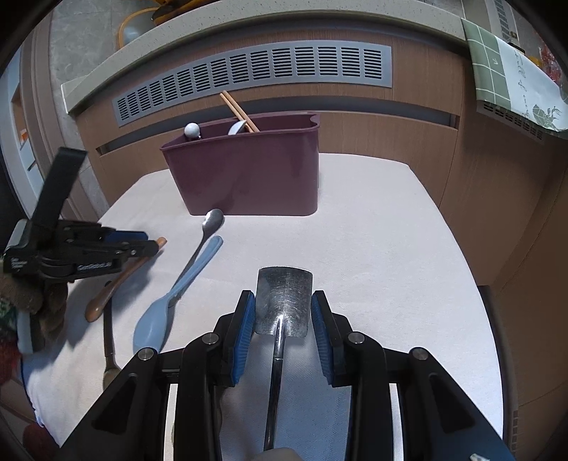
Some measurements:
Question: Locate the metal spatula and estimate the distance from the camera (centimeters).
Answer: (x=284, y=298), 12.3 cm

Question: how far away is the grey vent @ (x=256, y=71) from the camera in this shot
I need it in centimeters.
Answer: 29.0

Question: Find a maroon utensil holder and give the pixel.
Answer: (x=249, y=170)

